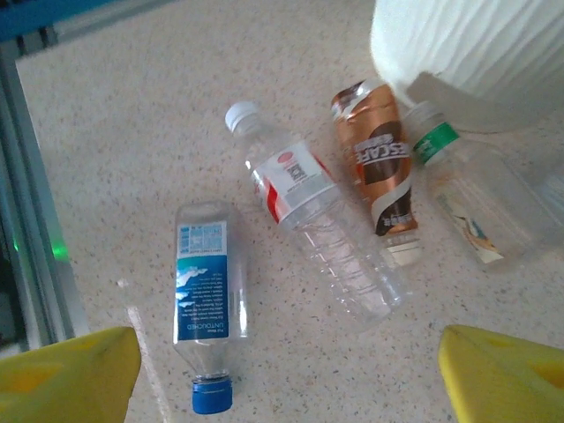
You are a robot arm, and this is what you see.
What depth does the camera see the brown bottle at <379, 181> at? Answer in inches. Use a full sentence.
The scene depth at the brown bottle at <379, 181> is 11 inches.

the depth at the blue bottle at <209, 304>? Answer in inches. Use a full sentence.
The range from the camera to the blue bottle at <209, 304> is 10 inches.

If I'm looking through this camera, how far away is the spot at <76, 208>? Answer in inches. Use a full sentence.
The range from the camera to the spot at <76, 208> is 14 inches.

